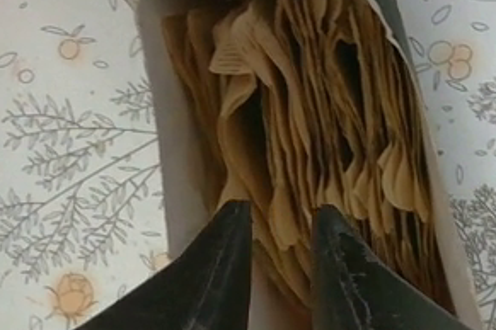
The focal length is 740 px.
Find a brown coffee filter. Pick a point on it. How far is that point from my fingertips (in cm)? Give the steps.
Where the fingertips would meet: pixel (279, 219), depth ≈ 14.9 cm
Brown coffee filter: pixel (288, 65), depth ≈ 16.5 cm
Forward = object depth - fingertip depth = 16.5 - 14.9 = 1.6 cm
Right of the fingertips ≈ 0.2 cm
Down from the fingertips ≈ -3.3 cm
Straight-line distance = √(forward² + right² + down²) = √(1.6² + 0.2² + (-3.3)²) = 3.7 cm
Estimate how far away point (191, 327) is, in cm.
8.4
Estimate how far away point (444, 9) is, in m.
0.28
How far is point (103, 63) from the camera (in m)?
0.30
